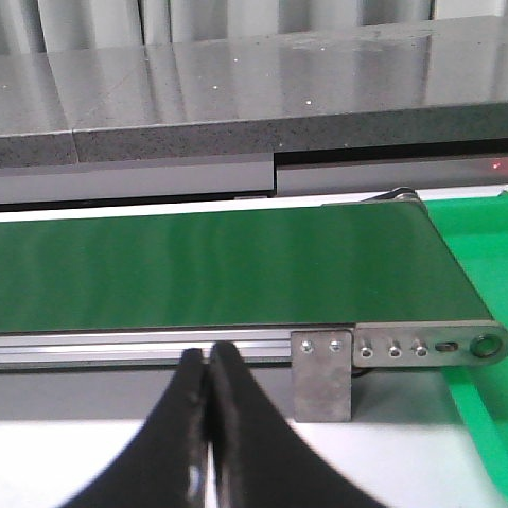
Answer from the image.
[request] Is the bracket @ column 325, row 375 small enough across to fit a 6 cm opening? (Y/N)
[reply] Y.
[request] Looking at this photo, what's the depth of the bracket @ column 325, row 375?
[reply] Its depth is about 29.5 cm.
